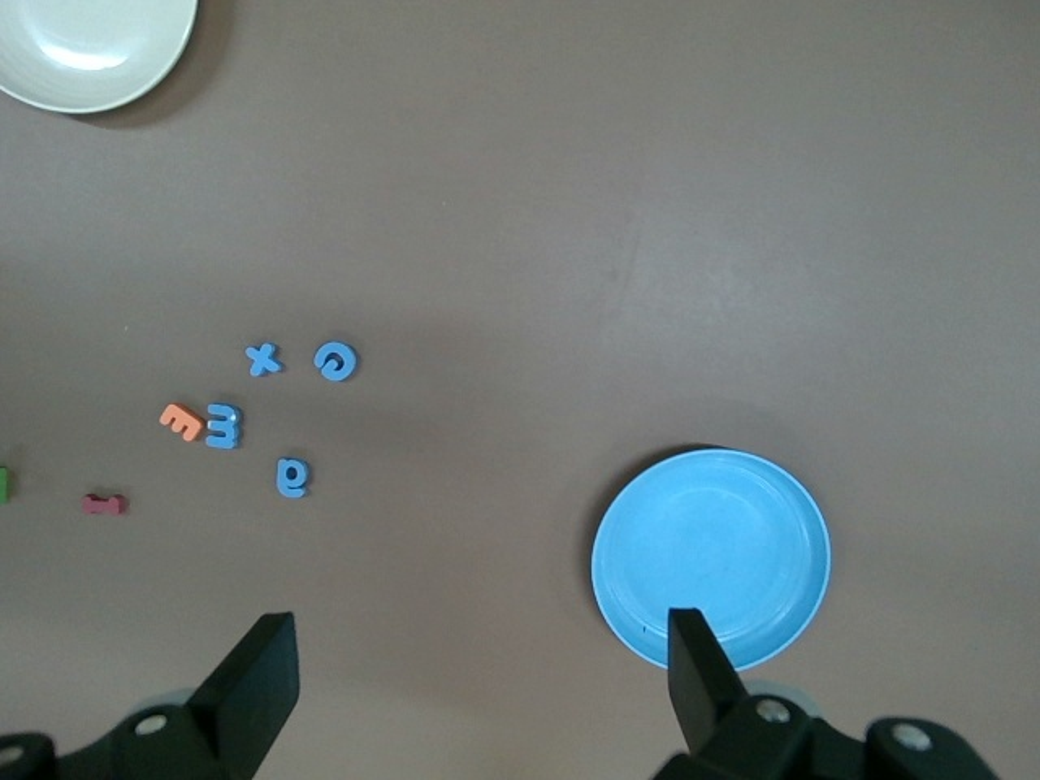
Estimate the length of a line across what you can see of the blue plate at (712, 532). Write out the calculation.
Real span ≈ 19.6 cm
Opposite edges: (594, 553), (829, 563)
Span in the image = √((829 - 594)² + (563 - 553)²) = 235 px
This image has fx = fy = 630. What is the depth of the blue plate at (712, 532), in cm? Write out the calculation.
Depth = focal length · real span / span in the image = 630 · 19.6 / 235 = 52.5 cm
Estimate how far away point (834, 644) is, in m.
0.55
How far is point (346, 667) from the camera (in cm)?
55.8
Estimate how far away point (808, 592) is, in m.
0.53
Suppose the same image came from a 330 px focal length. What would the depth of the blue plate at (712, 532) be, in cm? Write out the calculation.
Depth = focal length · real span / span in the image = 330 · 19.6 / 235 = 27.5 cm
